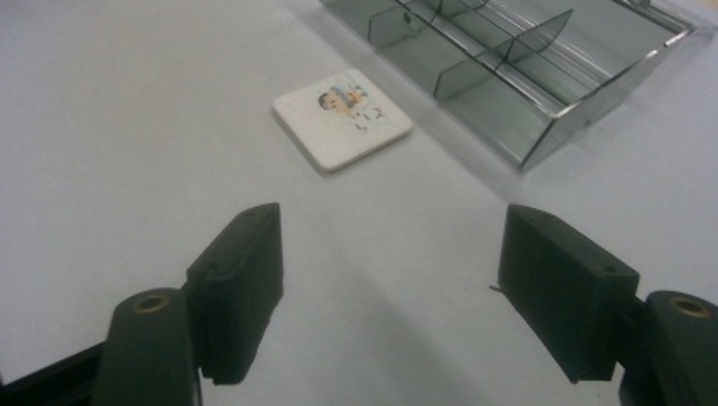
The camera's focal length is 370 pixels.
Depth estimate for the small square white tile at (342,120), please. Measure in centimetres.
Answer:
Approximately 19.6 centimetres.
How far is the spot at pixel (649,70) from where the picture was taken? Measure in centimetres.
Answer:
Approximately 22.0 centimetres.
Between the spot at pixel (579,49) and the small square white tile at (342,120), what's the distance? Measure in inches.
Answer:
Approximately 7.2 inches.
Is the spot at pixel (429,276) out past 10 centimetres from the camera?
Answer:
Yes.
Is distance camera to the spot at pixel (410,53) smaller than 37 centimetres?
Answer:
Yes.
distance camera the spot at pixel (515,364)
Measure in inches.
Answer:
Approximately 5.6 inches.
